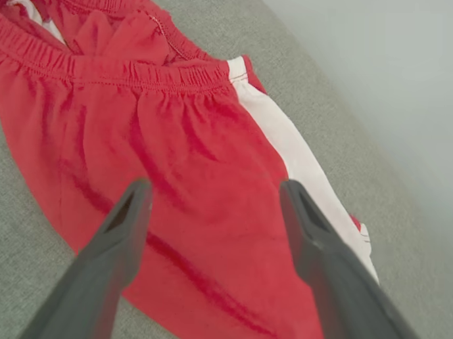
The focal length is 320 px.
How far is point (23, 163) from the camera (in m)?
0.16
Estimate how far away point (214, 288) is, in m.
0.16
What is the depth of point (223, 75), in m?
0.20
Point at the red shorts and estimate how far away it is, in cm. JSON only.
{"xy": [151, 146], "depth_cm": 17.8}
